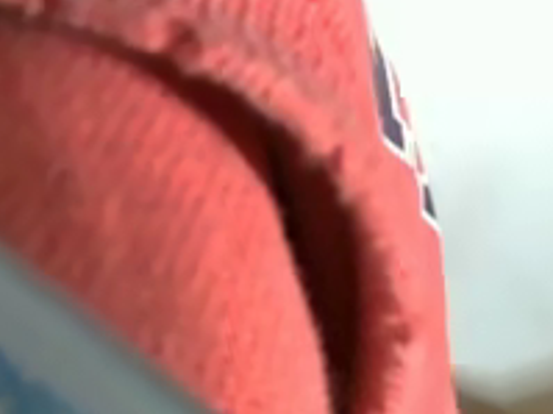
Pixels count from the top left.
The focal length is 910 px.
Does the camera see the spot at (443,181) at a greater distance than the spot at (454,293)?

no

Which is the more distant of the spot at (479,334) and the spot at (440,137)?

spot at (479,334)

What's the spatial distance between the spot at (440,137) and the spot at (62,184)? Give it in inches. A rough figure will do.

18

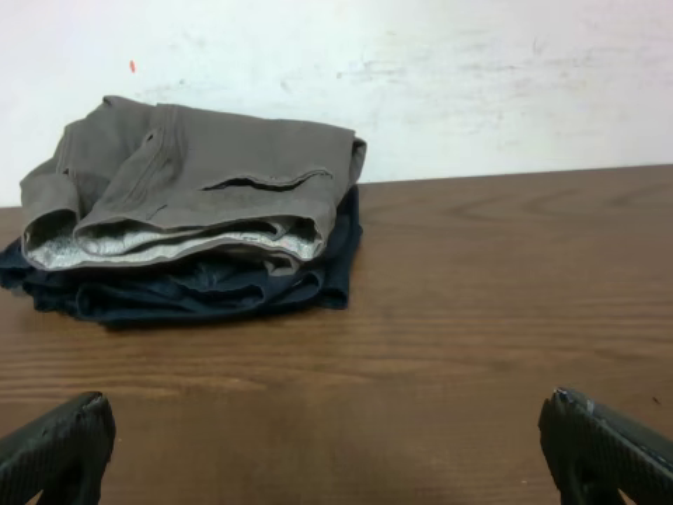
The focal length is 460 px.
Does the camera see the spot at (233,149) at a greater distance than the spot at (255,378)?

yes

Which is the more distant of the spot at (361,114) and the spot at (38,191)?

spot at (361,114)

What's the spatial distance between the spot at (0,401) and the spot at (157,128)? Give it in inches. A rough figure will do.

11

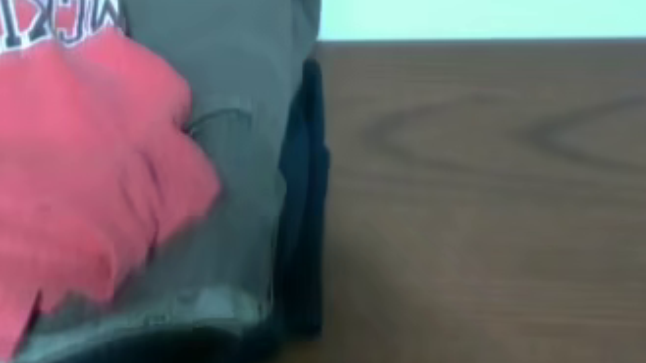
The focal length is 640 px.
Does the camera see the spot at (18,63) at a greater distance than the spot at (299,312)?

no

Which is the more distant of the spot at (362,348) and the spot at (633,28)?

spot at (633,28)

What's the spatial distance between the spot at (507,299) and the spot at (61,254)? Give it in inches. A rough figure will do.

10

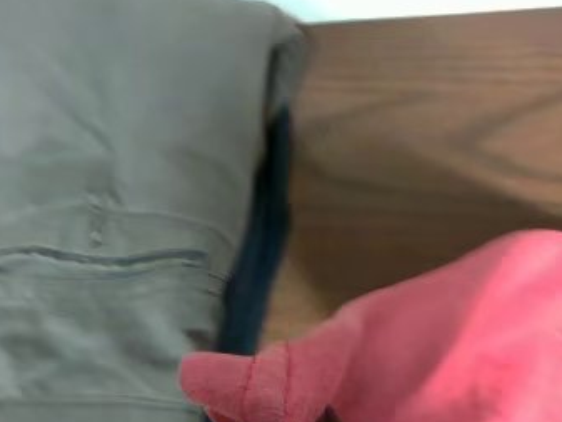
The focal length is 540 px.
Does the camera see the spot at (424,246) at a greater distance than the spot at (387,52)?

no

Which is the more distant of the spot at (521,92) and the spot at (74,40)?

spot at (521,92)

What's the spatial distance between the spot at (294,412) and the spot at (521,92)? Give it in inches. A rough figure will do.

13

